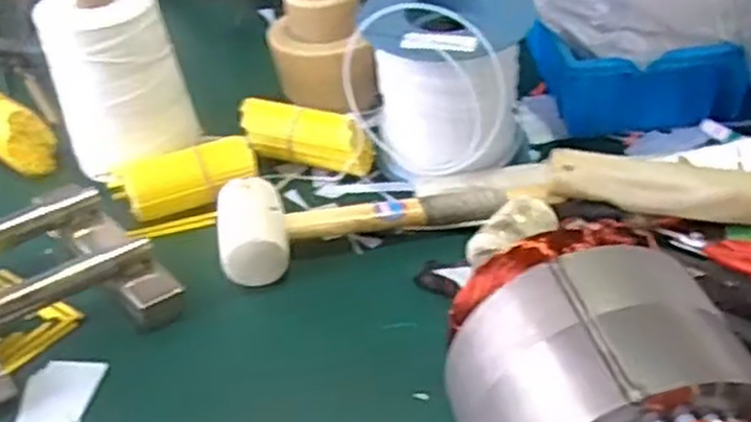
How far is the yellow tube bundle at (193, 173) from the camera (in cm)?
72.0
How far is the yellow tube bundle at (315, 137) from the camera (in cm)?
75.6
